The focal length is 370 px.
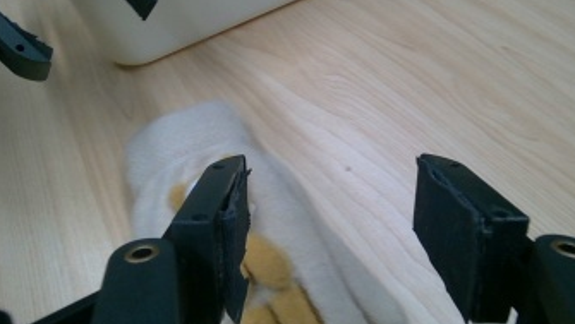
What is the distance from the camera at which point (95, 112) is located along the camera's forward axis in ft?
0.988

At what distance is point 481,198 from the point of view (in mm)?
75

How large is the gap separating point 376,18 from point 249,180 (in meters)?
0.225

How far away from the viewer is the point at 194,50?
33.8cm

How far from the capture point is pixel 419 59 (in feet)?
1.006

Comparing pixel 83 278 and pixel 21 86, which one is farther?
pixel 21 86

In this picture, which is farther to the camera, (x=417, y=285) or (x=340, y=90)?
(x=340, y=90)

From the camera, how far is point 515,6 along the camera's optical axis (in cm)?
34.1

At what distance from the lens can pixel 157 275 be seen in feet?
0.202

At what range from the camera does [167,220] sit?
0.189 meters

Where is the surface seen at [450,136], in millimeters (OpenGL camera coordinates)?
(114, 18, -257)

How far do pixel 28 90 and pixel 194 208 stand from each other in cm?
32.9

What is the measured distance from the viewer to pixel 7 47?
16.6 cm

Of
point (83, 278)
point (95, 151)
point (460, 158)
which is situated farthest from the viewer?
point (95, 151)

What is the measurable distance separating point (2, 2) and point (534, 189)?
0.538 m

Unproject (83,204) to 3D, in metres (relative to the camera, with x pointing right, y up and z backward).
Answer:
(-0.134, -0.028, -0.250)

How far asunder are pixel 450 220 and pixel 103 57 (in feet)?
1.145

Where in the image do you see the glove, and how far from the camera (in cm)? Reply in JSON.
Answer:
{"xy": [198, 148], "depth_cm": 21.7}
